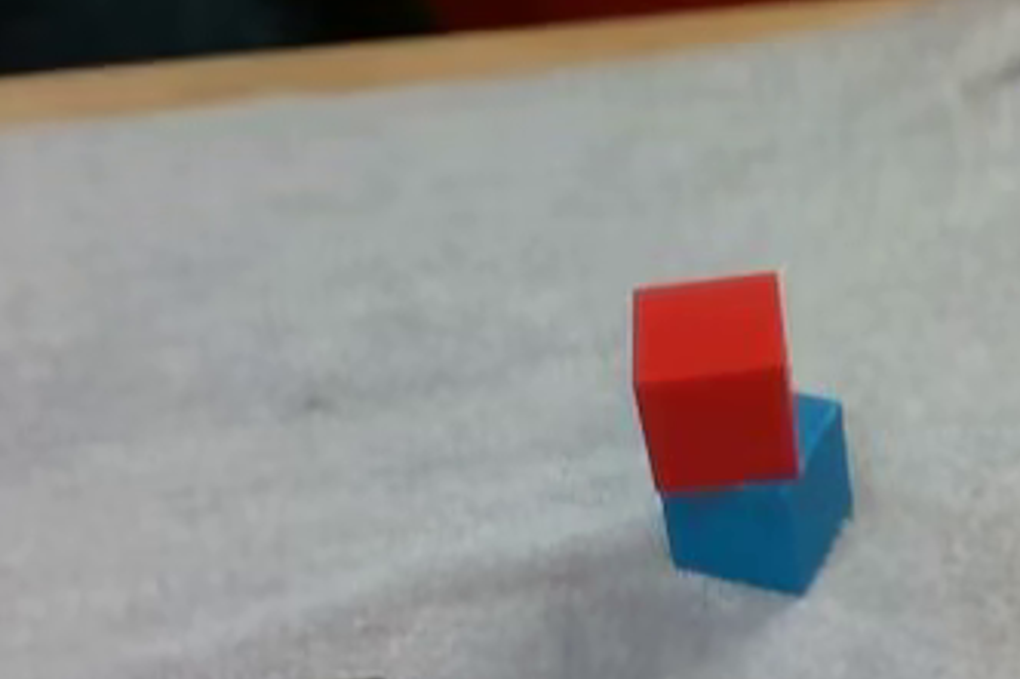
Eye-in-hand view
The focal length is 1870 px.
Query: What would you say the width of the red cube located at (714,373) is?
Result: Roughly 0.038 m
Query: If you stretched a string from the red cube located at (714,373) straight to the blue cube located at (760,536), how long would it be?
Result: Roughly 0.055 m
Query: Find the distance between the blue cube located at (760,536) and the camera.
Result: Roughly 0.499 m
